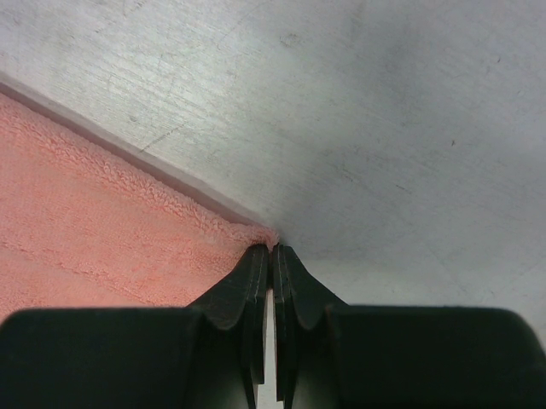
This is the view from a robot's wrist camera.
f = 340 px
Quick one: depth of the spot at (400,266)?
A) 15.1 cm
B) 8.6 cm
A
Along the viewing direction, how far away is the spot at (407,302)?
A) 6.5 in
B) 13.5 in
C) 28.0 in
A
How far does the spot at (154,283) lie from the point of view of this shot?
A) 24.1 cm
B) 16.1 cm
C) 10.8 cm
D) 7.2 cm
B
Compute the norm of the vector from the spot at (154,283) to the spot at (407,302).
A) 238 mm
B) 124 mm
B
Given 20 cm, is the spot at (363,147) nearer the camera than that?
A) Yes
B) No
A
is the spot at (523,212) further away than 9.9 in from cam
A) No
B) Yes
A
